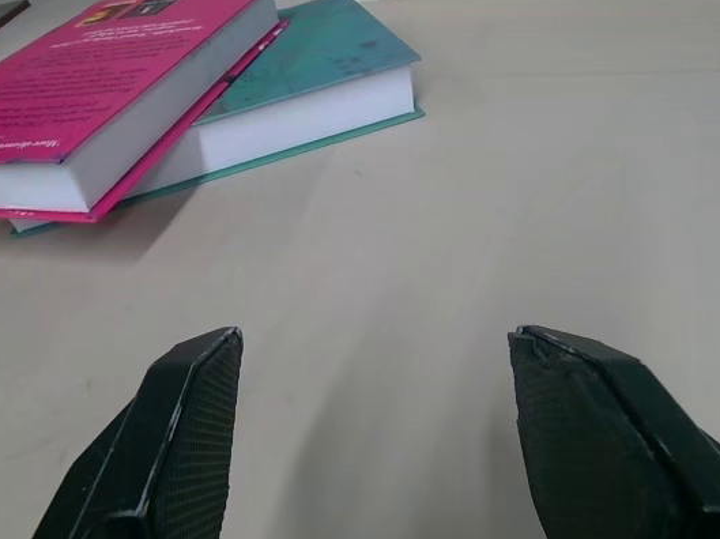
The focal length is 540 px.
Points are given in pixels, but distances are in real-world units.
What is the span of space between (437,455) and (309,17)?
33.2 centimetres

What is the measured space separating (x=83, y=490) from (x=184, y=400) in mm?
16

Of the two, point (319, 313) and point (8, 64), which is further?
point (8, 64)

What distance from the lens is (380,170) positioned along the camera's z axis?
268 mm

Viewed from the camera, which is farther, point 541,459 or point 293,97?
point 293,97

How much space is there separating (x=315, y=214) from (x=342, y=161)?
0.045 metres

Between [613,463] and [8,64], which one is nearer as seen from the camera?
[613,463]

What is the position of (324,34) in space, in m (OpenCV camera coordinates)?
(-0.023, -0.150, 0.347)

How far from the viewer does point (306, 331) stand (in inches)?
7.60

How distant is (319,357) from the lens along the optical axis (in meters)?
0.183

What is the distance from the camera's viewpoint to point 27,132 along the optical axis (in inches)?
9.05

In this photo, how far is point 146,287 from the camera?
23.2 cm

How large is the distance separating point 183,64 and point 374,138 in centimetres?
10.6

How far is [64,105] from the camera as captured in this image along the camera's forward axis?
0.247m

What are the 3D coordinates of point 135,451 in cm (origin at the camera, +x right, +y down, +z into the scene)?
(-2.7, 2.2, 6.2)

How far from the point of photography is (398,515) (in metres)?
0.138

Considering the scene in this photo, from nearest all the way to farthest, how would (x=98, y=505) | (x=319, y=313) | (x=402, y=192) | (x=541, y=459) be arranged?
(x=98, y=505)
(x=541, y=459)
(x=319, y=313)
(x=402, y=192)

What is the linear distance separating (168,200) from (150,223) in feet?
0.064

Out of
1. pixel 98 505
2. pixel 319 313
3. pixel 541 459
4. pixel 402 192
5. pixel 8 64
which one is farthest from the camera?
pixel 8 64

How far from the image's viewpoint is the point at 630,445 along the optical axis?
2.55 inches

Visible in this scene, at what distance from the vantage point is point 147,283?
23.3cm

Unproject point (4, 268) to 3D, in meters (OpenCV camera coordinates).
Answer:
(-0.182, -0.001, 0.263)
